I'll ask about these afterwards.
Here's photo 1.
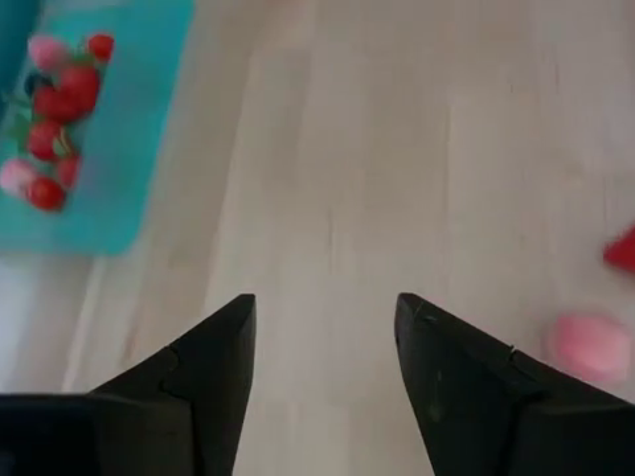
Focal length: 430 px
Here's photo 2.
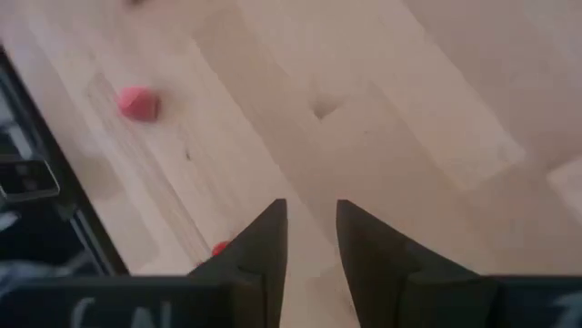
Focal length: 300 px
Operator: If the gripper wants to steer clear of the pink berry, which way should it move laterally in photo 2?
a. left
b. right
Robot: b
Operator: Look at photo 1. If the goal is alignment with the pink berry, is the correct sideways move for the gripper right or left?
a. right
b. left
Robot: a
